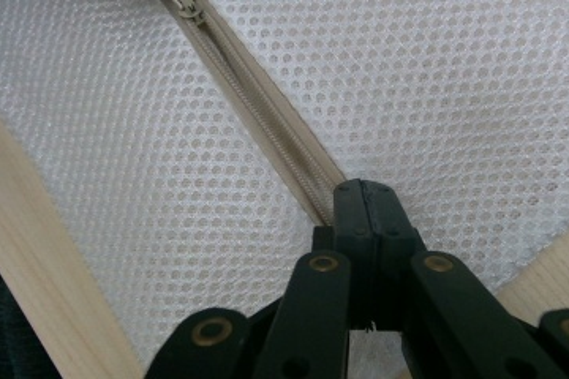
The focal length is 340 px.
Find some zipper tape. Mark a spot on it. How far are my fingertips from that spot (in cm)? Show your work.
Where the fingertips would meet: at (358, 209), depth ≈ 11.2 cm
Zipper tape: at (301, 169), depth ≈ 11.7 cm
Forward = object depth - fingertip depth = 11.7 - 11.2 = 0.5 cm
Right of the fingertips ≈ -1.9 cm
Down from the fingertips ≈ -1.3 cm
Straight-line distance = sqrt(forward^2 + right^2 + down^2) = sqrt(0.5^2 + (-1.9)^2 + (-1.3)^2) = 2.4 cm
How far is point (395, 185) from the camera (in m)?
0.112
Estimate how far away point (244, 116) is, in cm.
12.1
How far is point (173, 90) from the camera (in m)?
0.123
